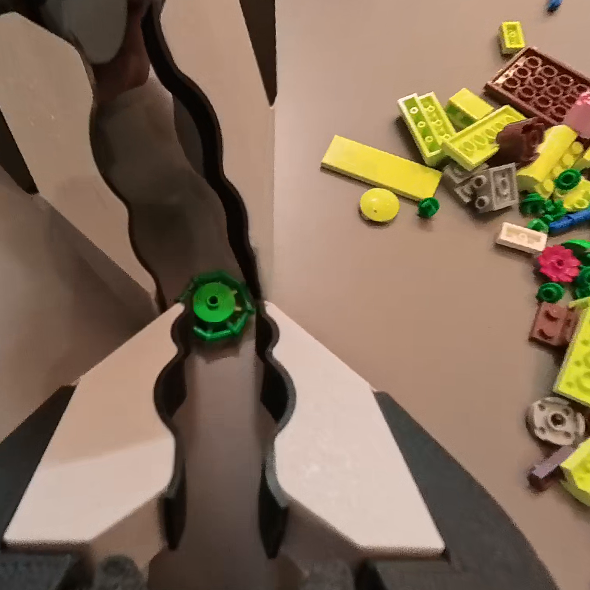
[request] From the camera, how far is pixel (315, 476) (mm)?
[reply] 72 mm.
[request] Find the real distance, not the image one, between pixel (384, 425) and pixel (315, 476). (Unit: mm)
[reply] 21 mm.
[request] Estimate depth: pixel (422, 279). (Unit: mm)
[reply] 178 mm.
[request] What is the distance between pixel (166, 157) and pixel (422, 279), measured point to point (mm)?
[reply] 122 mm.
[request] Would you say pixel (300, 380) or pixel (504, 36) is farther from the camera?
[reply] Pixel (504, 36).
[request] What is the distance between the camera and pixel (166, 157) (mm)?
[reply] 190 mm.
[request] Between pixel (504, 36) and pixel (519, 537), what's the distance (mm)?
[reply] 231 mm.
